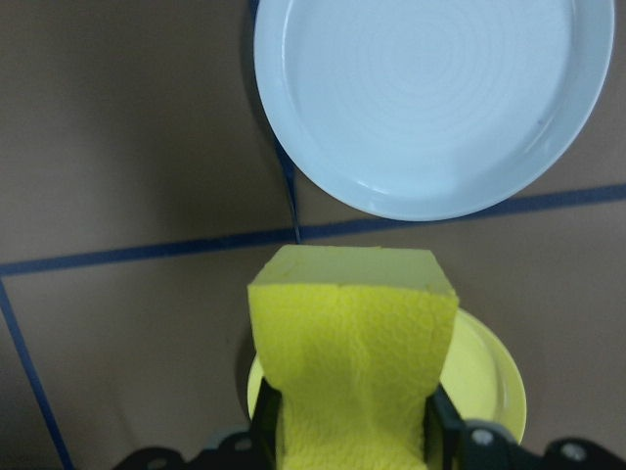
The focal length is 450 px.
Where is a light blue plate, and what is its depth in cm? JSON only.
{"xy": [430, 99], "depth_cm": 26.7}
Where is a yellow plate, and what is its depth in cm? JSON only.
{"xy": [483, 376], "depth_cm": 31.2}
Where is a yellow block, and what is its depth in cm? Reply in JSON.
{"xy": [352, 343], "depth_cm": 13.6}
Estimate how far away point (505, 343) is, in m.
0.307
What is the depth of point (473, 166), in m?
0.274
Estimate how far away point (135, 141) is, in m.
0.302
